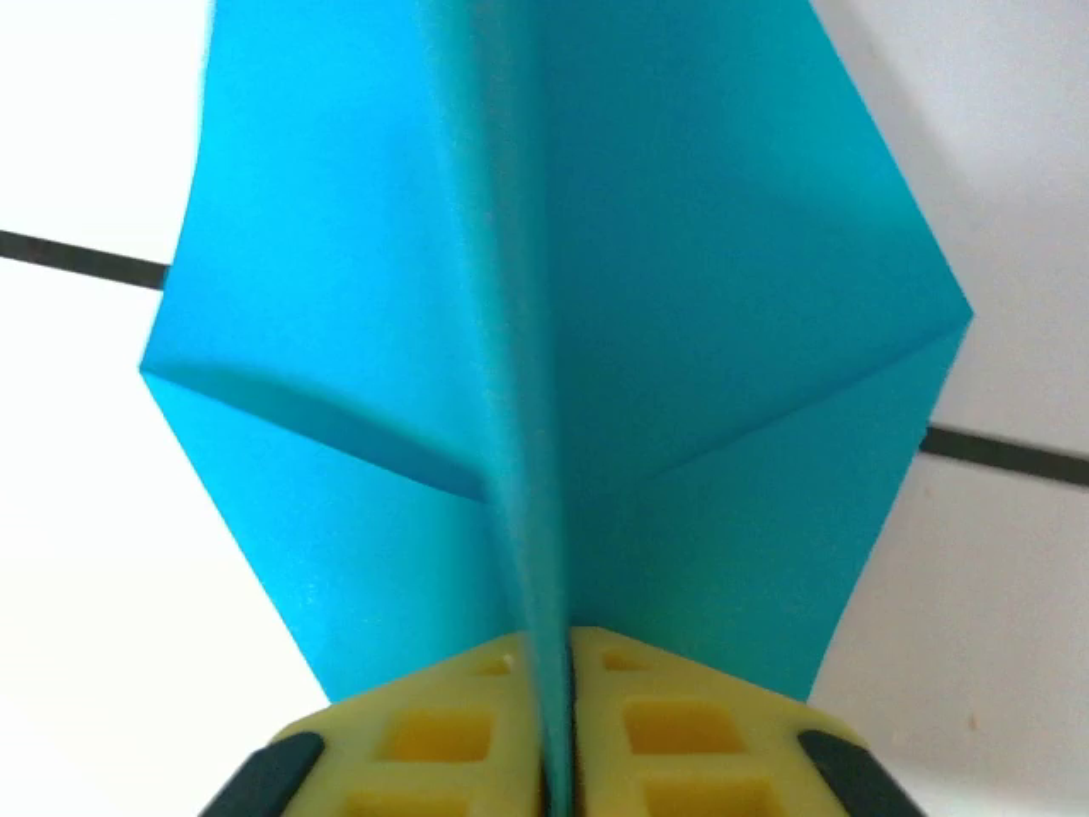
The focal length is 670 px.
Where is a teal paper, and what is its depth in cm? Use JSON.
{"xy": [562, 319], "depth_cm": 8.3}
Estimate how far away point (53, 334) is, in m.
0.101
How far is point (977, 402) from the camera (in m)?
0.082
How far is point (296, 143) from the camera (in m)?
0.083
